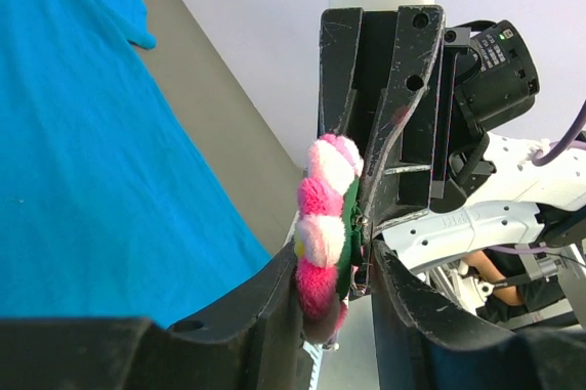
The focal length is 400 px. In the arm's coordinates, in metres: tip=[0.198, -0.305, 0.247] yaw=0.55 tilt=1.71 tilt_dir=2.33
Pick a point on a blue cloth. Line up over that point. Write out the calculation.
Blue cloth: pixel (121, 225)
Going straight down, the gripper lands at: (335, 249)
Gap right in the image ≈ -0.010 m
Gap up in the image ≈ 0.160 m
Image right, in the arm's axes = (cos(yaw), sin(yaw)) = (cos(0.55), sin(0.55)) = (0.853, 0.523)
Image up, in the arm's axes = (-sin(yaw), cos(yaw)) = (-0.523, 0.853)
Move = gap right × image right + gap up × image up = -0.010 × (0.853, 0.523) + 0.160 × (-0.523, 0.853) = (-0.092, 0.131) m
Target = tip + move = (0.198, -0.305) + (-0.092, 0.131) = (0.106, -0.174) m
Distance to move = √((-0.092)² + 0.131²) = 0.160 m
Lined up before moving (within 0.02 m)? 0.160 ≥ 0.02, so no
